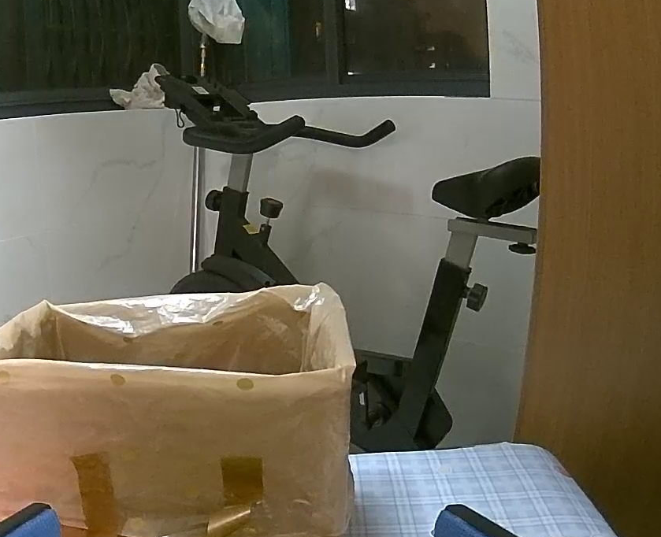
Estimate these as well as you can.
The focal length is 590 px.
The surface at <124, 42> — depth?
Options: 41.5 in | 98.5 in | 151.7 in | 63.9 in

63.9 in

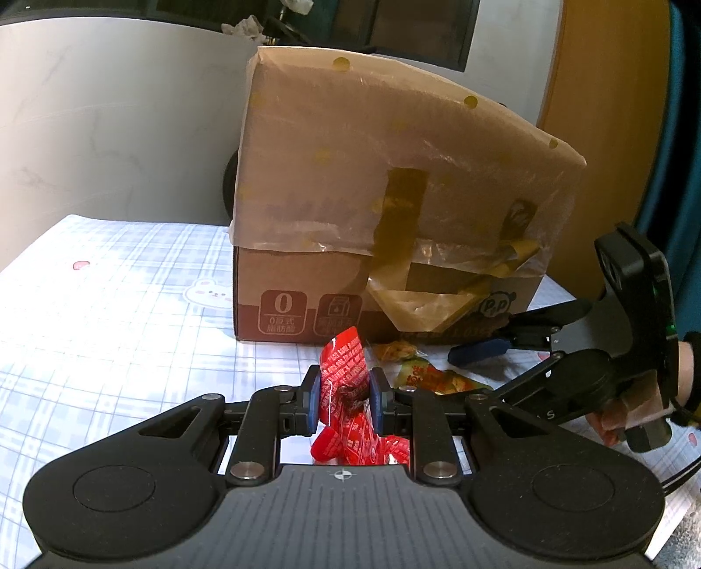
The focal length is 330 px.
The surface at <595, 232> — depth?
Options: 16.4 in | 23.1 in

23.1 in

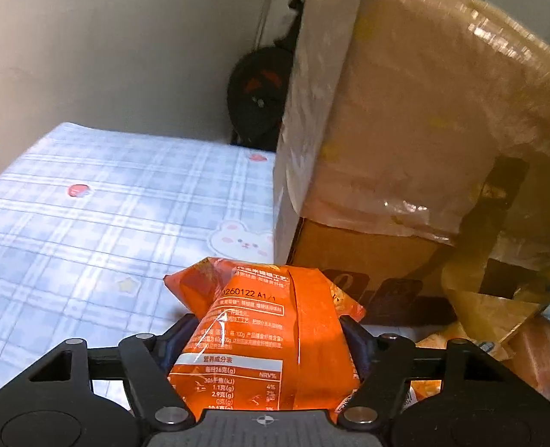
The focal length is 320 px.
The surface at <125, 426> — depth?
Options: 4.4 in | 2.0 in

2.0 in

